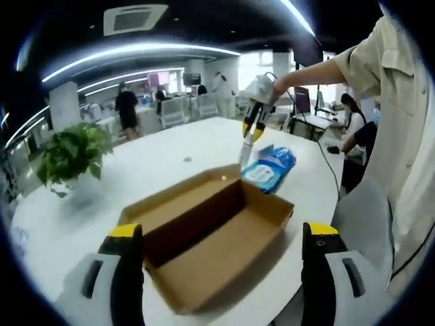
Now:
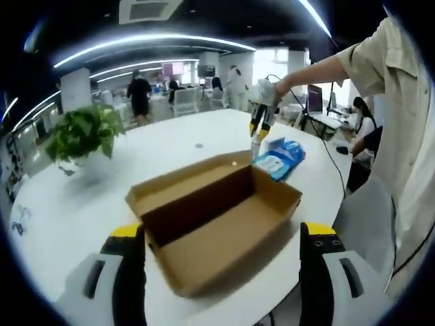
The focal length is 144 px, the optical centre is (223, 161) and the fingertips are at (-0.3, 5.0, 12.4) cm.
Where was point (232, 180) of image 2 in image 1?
[223, 196]
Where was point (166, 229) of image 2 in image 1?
[161, 249]
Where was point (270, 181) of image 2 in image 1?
[260, 194]
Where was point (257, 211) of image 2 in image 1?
[251, 224]
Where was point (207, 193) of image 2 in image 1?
[198, 211]
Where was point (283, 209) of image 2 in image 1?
[276, 221]
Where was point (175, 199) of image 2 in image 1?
[167, 221]
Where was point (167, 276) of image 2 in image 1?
[166, 297]
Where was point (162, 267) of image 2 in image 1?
[160, 288]
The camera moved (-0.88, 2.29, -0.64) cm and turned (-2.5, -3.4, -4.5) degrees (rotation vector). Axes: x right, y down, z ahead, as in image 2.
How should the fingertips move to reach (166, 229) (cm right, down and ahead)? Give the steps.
Match in image 1: (161, 249)
Lens distortion: too large to triangulate
Depth by eye ~ 25.6 cm
Right of the camera ~ -11.5 cm
Down from the camera ~ 13.9 cm
From the fingertips = (right, down, depth) - fingertips = (-11.5, 13.9, 25.6) - (-0.3, 5.0, 12.4) = (-11.2, 8.9, 13.2) cm
Would the fingertips close on that exact spot? no
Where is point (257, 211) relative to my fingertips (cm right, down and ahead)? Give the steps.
Match in image 1: (251, 224)
Lens distortion: small
With the camera's turn undone = (251, 224) rotated by (2.5, 3.4, 4.5) degrees = (255, 220)
Shift in y = 220 - 211 = 9 px, too small to triangulate
Depth by eye ~ 33.8 cm
Right of the camera ~ 8.7 cm
Down from the camera ~ 12.5 cm
From the fingertips = (right, down, depth) - fingertips = (8.7, 12.5, 33.8) - (-0.3, 5.0, 12.4) = (9.0, 7.5, 21.4) cm
Would the fingertips close on that exact spot? no
